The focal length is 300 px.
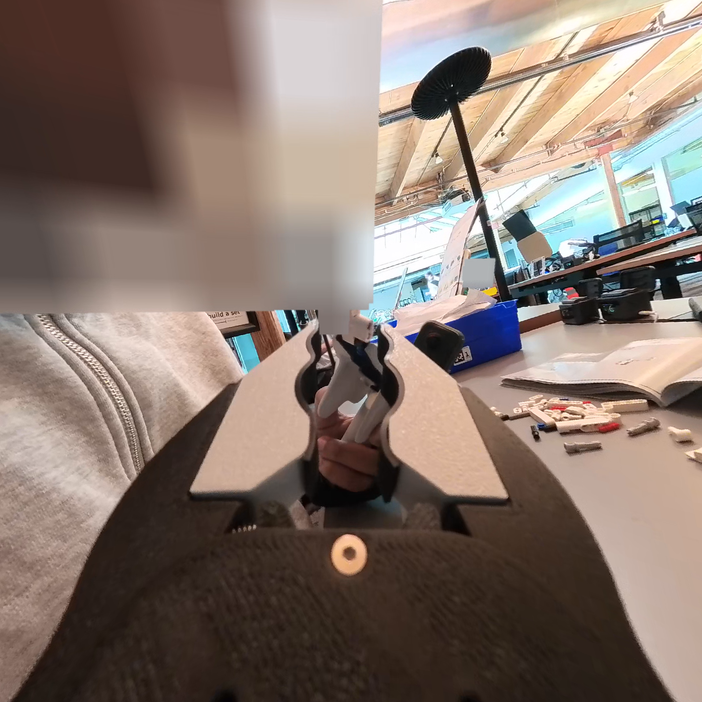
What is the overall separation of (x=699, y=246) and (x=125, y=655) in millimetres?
2230

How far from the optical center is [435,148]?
468.9 centimetres

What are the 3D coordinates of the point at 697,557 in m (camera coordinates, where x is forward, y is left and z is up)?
(0.135, -0.160, -0.095)

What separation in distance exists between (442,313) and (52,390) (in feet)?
1.93

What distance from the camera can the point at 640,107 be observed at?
484.6cm

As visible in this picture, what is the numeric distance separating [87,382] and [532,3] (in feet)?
11.31

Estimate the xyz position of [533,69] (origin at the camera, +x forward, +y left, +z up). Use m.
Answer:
(3.278, -2.032, 3.137)

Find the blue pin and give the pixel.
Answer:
(361, 359)

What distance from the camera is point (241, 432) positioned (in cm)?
7.7

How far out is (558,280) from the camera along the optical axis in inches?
95.06

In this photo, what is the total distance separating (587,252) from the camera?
7.775ft

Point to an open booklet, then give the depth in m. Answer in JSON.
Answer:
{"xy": [627, 368], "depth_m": 0.303}

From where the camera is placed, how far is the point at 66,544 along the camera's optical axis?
0.395ft

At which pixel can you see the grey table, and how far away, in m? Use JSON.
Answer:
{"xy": [630, 519], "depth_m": 0.164}

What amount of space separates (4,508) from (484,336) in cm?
62.7

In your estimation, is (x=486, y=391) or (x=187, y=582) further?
(x=486, y=391)

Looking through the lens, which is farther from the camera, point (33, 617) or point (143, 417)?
point (143, 417)

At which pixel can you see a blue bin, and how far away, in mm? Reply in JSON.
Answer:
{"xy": [487, 334], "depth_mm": 588}

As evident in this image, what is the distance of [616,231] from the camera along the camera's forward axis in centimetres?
262.7

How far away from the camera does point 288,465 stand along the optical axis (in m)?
0.07

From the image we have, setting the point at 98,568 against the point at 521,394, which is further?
the point at 521,394
